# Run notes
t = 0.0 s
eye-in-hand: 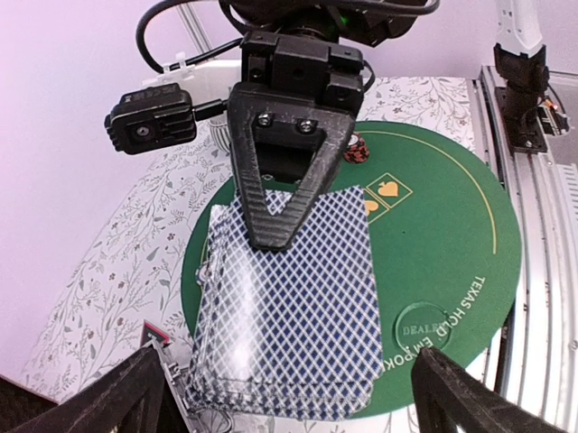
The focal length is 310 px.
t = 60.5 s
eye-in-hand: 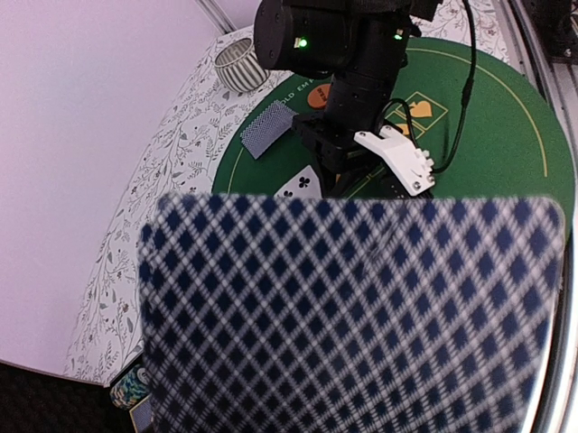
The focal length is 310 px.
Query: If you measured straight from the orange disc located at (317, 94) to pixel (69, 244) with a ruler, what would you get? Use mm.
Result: 544 millimetres.
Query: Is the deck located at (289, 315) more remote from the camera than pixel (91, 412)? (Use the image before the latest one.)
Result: Yes.
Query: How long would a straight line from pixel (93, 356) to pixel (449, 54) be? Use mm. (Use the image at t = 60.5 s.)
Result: 770 millimetres.
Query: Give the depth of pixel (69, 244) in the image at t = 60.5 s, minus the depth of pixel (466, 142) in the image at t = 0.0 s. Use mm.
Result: 78 millimetres.
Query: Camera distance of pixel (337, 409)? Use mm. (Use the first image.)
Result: 86 millimetres.
